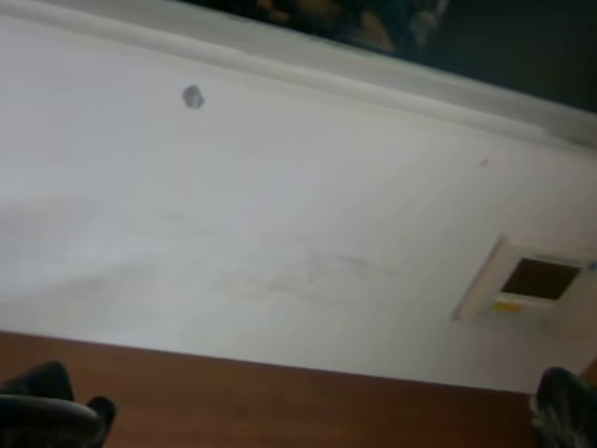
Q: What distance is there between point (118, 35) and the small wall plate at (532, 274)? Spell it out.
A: forty-eight centimetres
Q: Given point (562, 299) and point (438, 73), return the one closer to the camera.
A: point (438, 73)
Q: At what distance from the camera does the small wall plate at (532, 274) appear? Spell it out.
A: fifty-two centimetres
